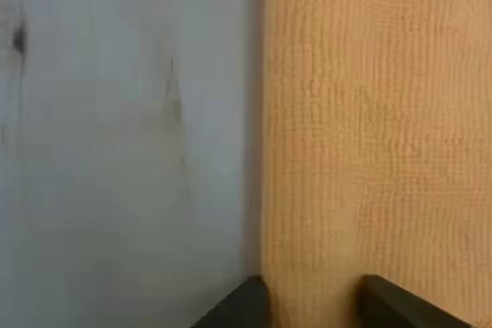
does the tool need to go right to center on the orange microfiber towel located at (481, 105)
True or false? true
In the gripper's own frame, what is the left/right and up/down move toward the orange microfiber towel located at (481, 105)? 1.9 in to the right, then 1.7 in up
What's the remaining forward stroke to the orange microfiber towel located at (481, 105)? 1.0 in
